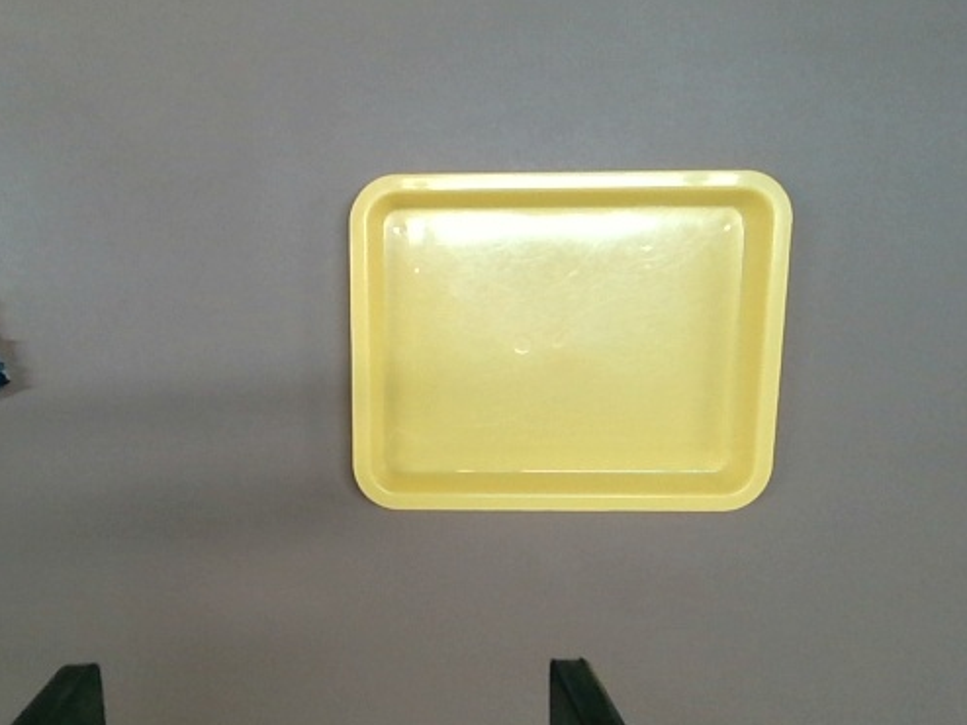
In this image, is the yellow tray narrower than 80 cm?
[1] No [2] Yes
[2]
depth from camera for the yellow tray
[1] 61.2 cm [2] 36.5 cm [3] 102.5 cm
[1]
